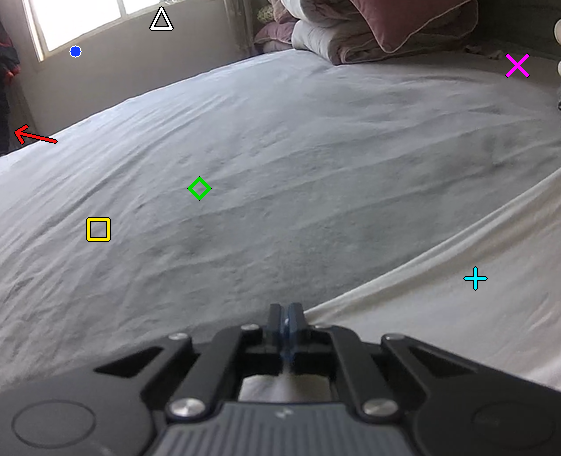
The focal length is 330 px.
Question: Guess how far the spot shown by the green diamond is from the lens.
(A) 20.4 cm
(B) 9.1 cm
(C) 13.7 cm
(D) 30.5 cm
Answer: (D) 30.5 cm

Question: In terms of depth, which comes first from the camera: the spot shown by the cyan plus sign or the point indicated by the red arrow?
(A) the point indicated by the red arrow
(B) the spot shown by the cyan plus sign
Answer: (B) the spot shown by the cyan plus sign

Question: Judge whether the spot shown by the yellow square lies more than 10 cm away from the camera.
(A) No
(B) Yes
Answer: (B) Yes

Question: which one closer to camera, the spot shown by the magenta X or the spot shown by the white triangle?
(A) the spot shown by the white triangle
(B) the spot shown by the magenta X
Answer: (B) the spot shown by the magenta X

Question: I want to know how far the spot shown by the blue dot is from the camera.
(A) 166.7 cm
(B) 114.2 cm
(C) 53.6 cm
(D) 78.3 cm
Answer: (A) 166.7 cm

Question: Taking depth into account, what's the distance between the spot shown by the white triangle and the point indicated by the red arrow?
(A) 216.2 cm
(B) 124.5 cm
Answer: (B) 124.5 cm

